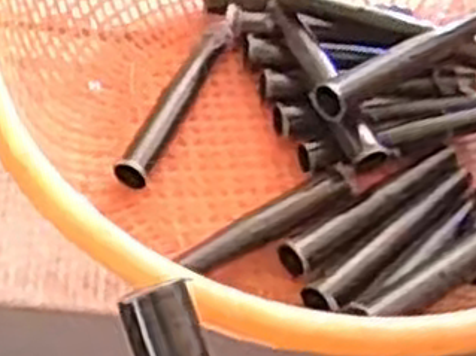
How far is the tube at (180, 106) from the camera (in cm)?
71.9
